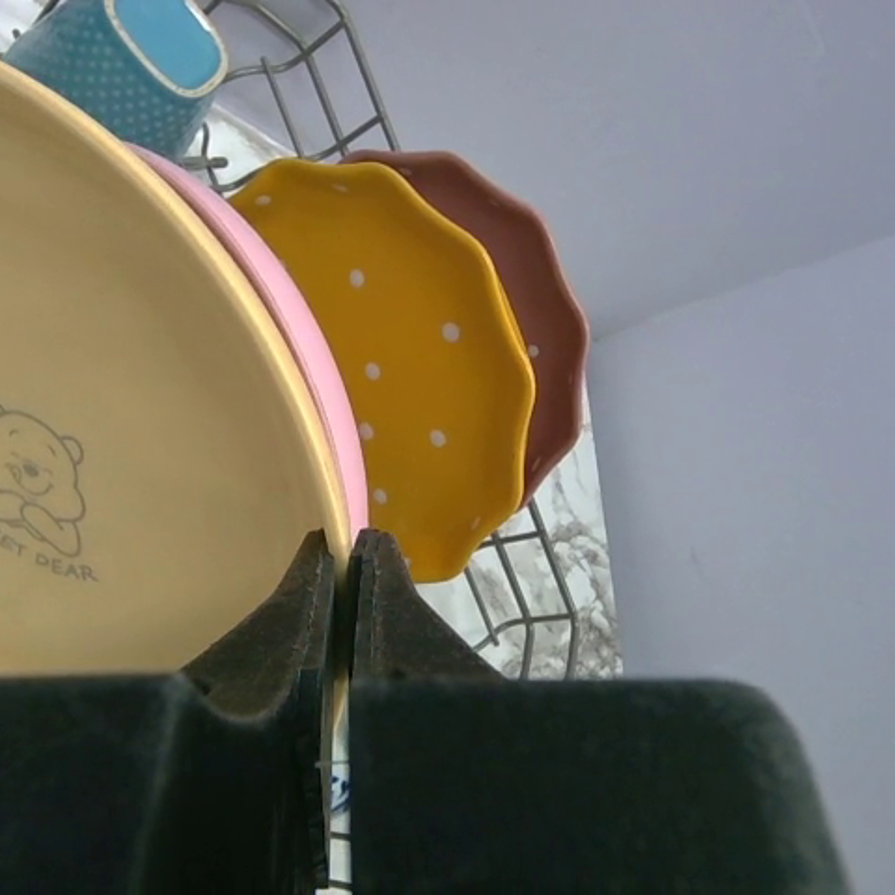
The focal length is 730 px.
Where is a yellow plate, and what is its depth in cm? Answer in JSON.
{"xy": [401, 288], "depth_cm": 30.5}
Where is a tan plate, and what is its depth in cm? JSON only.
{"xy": [60, 465], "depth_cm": 17.2}
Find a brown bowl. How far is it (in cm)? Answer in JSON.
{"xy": [517, 241], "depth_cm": 32.3}
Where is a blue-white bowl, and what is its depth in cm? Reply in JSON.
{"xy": [140, 64], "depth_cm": 27.2}
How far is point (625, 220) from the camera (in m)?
0.619
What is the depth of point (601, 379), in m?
0.819
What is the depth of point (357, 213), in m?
0.302
